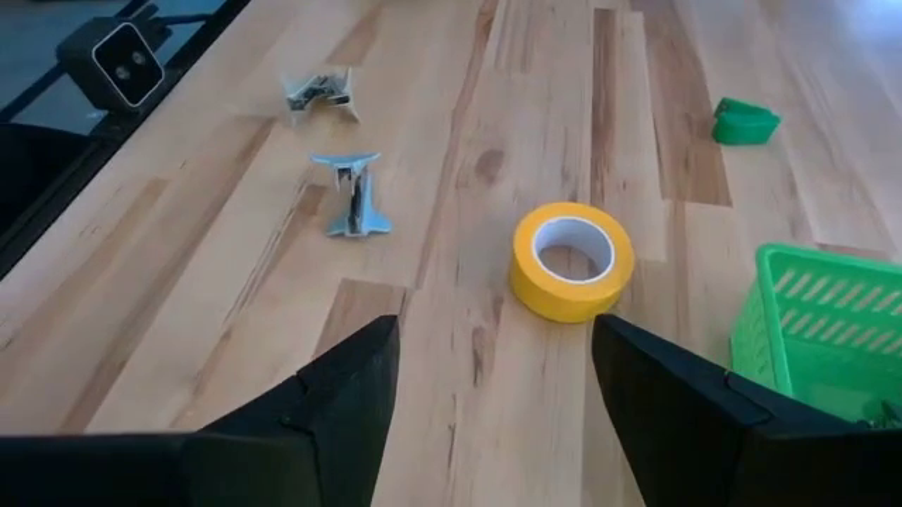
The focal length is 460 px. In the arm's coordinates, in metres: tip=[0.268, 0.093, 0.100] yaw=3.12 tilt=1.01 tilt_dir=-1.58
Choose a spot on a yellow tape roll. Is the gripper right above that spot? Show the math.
Yellow tape roll: at (571, 261)
Where the gripper would land: (491, 455)
Error right in the image ≈ 0.049 m
Error up in the image ≈ 0.103 m
Image right, in the arm's axes = (cos(yaw), sin(yaw)) = (cos(3.12), sin(3.12)) = (-1.000, 0.022)
Image up, in the arm's axes = (-sin(yaw), cos(yaw)) = (-0.022, -1.000)
Move = error right × image right + error up × image up = 0.049 × (-1.000, 0.022) + 0.103 × (-0.022, -1.000) = (-0.051, -0.102) m
Goal = tip + move = (0.268, 0.093) + (-0.051, -0.102) = (0.217, -0.009) m
Distance to move = √((-0.051)² + (-0.102)²) = 0.114 m
Lined up (within 0.02 m)? 0.114 ≥ 0.02, so no
